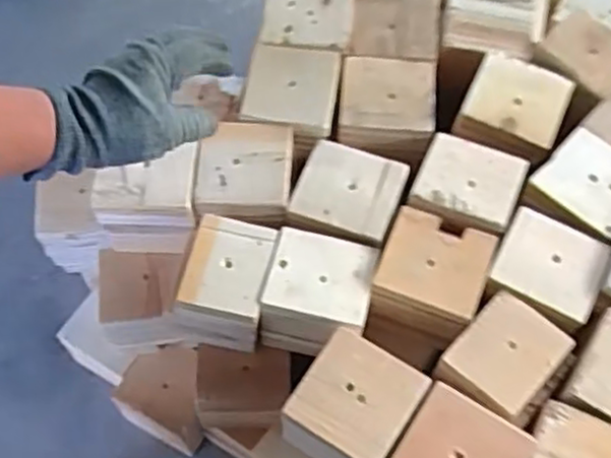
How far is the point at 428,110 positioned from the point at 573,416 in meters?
0.333

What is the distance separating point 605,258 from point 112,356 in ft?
1.692

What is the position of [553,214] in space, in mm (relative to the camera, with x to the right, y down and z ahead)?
(234, -12, 692)

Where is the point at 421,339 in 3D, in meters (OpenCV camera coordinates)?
(0.108, 0.104, 0.674)

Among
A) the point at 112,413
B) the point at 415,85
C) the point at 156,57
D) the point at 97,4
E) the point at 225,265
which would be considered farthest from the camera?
the point at 97,4

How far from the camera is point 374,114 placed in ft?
2.429

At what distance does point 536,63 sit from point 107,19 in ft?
2.393

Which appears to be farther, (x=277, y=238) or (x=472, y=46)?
(x=472, y=46)

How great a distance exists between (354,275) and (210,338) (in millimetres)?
150

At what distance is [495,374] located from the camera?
2.001 feet

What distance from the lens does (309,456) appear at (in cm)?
64.8

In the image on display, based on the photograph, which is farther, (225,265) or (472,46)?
(472,46)

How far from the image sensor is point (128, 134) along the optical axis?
57.0 centimetres

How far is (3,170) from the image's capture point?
1.730 ft

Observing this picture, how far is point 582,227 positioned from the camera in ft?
2.240

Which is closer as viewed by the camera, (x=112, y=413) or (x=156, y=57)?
(x=156, y=57)

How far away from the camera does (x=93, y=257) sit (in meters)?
0.818

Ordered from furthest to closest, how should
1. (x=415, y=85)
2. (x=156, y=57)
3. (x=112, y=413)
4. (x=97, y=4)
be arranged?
(x=97, y=4) → (x=112, y=413) → (x=415, y=85) → (x=156, y=57)

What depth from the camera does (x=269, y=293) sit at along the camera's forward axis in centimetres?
63.7

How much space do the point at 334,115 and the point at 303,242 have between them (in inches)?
5.88

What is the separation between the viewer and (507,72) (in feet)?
2.507

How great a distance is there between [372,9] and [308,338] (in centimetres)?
38.4

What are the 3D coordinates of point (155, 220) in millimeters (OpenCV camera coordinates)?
(-142, -7, 700)
